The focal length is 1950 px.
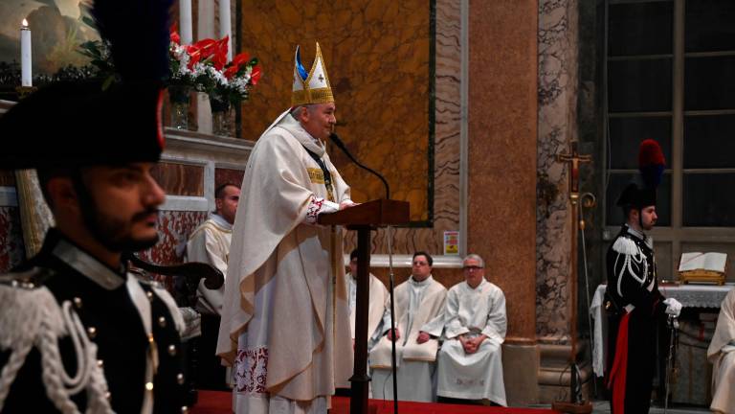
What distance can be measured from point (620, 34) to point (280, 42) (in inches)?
139

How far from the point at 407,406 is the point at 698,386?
5.65 metres

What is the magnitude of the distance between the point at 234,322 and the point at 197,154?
3.68 m

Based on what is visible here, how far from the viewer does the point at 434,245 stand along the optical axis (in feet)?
61.4

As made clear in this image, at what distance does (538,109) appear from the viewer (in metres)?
18.0

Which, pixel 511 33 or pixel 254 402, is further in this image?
pixel 511 33

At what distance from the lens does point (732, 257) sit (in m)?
19.2

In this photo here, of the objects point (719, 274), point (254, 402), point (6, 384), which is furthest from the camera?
point (719, 274)

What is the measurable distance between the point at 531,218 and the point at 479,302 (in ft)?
3.61

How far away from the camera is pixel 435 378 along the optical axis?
667 inches

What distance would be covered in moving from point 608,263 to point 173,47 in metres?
3.82

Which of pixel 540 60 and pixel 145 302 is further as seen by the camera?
pixel 540 60

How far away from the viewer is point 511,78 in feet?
58.9

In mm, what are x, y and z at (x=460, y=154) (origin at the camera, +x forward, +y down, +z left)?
(18453, -493, -882)

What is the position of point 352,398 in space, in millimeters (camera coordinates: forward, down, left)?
(9008, 881, 68)

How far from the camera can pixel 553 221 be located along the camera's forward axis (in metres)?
17.9

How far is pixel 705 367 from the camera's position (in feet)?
58.2

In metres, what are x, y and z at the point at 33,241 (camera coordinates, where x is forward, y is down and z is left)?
(9.56, 0.17, 1.63)

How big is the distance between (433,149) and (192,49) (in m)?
6.43

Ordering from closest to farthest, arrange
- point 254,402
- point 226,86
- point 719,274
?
1. point 254,402
2. point 226,86
3. point 719,274

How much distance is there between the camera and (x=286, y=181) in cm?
930

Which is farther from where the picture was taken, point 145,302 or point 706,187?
point 706,187

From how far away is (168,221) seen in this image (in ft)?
40.7
